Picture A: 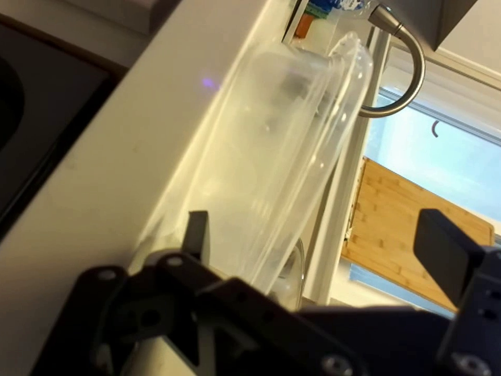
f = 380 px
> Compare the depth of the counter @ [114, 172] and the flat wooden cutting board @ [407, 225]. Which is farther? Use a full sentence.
Between the counter @ [114, 172] and the flat wooden cutting board @ [407, 225], the one lying at greater depth is the flat wooden cutting board.
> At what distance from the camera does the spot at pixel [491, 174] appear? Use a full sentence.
The estimated depth of the spot at pixel [491, 174] from the camera is 129.2 centimeters.
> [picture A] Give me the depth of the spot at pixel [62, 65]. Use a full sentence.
The spot at pixel [62, 65] sits 20.9 centimeters from the camera.
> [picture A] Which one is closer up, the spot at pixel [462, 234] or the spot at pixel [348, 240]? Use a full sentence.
Between the spot at pixel [462, 234] and the spot at pixel [348, 240], the one more in the foreground is the spot at pixel [462, 234].
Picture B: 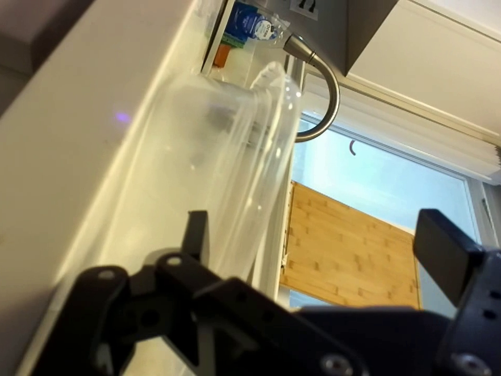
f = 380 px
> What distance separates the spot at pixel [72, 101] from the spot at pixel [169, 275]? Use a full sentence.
The direct distance between the spot at pixel [72, 101] and the spot at pixel [169, 275] works out to 7.4 centimeters.
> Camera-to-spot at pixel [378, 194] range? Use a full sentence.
The spot at pixel [378, 194] has a depth from the camera of 137.9 centimeters.
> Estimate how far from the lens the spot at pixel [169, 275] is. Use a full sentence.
The distance from the camera to the spot at pixel [169, 275] is 10.8 centimeters.
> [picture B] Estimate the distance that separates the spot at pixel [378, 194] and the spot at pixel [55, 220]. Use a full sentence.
Measured point to point, the spot at pixel [378, 194] and the spot at pixel [55, 220] are 136.8 centimeters apart.
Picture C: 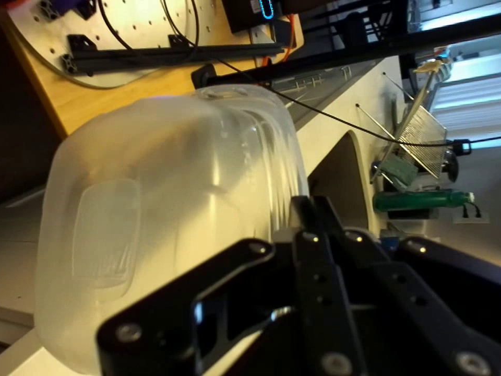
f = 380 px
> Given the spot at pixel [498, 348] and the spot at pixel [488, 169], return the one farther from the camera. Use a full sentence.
As for the spot at pixel [498, 348] and the spot at pixel [488, 169], the farther away is the spot at pixel [488, 169].
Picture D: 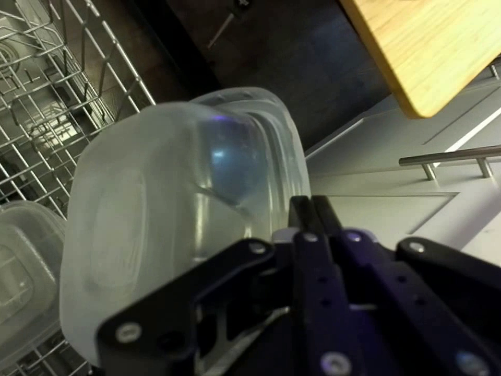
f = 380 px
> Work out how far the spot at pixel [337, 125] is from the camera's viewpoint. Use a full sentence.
The spot at pixel [337, 125] has a depth from the camera of 127.1 centimeters.
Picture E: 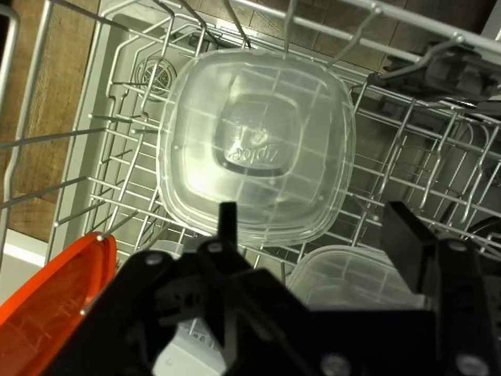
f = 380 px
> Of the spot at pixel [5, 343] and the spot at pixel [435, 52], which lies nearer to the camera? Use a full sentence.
Comparing how far the spot at pixel [5, 343] and the spot at pixel [435, 52] are from the camera, the nearer is the spot at pixel [435, 52].
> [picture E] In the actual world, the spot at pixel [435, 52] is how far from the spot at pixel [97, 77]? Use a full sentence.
Taking depth into account, the spot at pixel [435, 52] and the spot at pixel [97, 77] are 62.8 centimeters apart.
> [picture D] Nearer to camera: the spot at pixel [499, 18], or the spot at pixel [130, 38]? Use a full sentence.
Of the spot at pixel [499, 18] and the spot at pixel [130, 38], nearest the camera position is the spot at pixel [499, 18].
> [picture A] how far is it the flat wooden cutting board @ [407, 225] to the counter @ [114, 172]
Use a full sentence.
A string stretched from the flat wooden cutting board @ [407, 225] to the counter @ [114, 172] would measure 94.8 centimeters.
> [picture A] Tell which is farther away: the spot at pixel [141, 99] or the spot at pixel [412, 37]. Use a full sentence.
Measured from the camera, the farther of the spot at pixel [141, 99] and the spot at pixel [412, 37] is the spot at pixel [412, 37].
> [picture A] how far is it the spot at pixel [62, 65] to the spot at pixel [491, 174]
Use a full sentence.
Measured point to point, the spot at pixel [62, 65] and the spot at pixel [491, 174] are 141.1 centimeters apart.
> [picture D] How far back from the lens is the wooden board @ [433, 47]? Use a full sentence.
The image puts the wooden board @ [433, 47] at a depth of 43.4 centimeters.
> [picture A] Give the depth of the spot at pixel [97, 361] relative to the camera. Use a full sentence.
Measured from the camera, the spot at pixel [97, 361] is 7.8 centimeters away.
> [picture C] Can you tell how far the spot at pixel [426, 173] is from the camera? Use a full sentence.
The spot at pixel [426, 173] has a depth from the camera of 126.6 centimeters.
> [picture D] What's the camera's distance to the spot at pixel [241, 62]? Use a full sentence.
Relative to the camera, the spot at pixel [241, 62] sits at a depth of 113.2 centimeters.
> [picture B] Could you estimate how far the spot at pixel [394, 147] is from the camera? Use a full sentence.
The z-distance from the camera to the spot at pixel [394, 147] is 135.2 centimeters.
